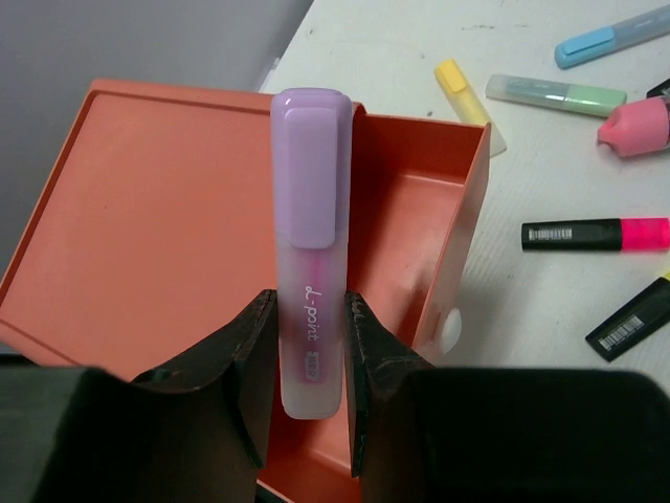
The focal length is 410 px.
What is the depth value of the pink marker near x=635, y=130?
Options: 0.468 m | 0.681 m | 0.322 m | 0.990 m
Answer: 0.322 m
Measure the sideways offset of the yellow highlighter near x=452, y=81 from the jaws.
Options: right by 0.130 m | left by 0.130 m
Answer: right by 0.130 m
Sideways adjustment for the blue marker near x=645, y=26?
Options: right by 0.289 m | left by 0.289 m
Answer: right by 0.289 m
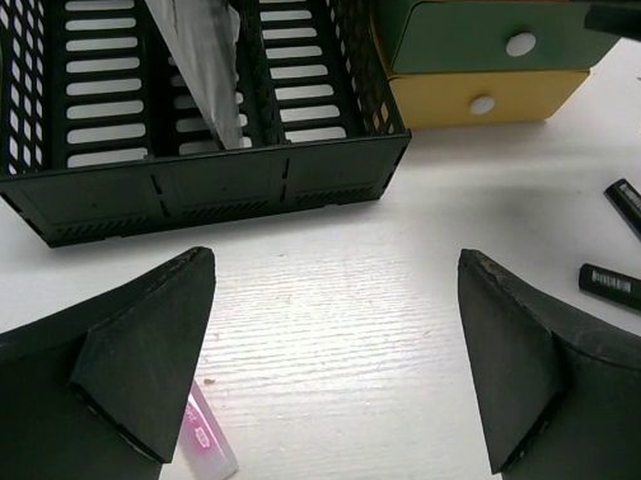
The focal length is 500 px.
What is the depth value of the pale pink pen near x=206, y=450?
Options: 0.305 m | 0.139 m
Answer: 0.305 m
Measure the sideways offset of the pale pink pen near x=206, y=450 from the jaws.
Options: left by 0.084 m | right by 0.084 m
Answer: left by 0.084 m
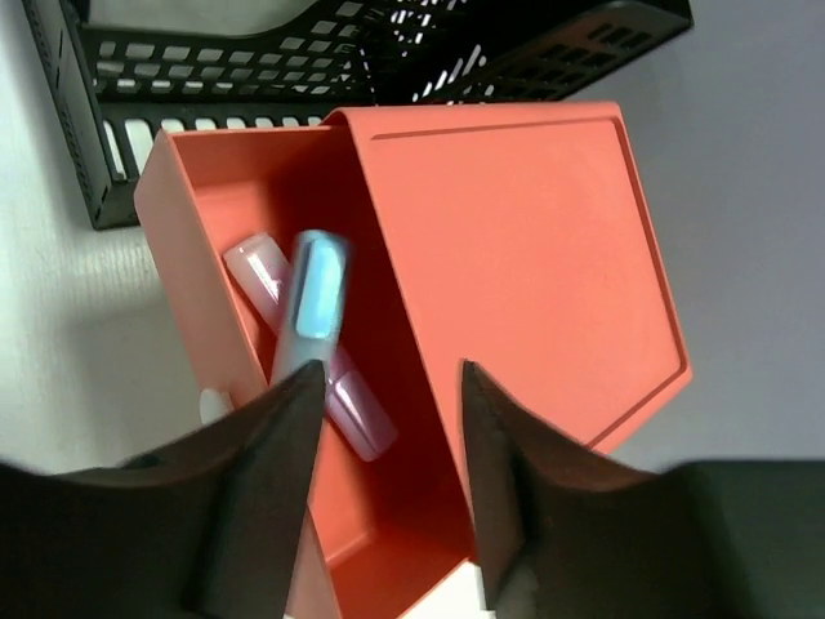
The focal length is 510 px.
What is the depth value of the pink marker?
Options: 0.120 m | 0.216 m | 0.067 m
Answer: 0.216 m
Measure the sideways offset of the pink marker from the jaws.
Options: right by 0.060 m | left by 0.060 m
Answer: left by 0.060 m
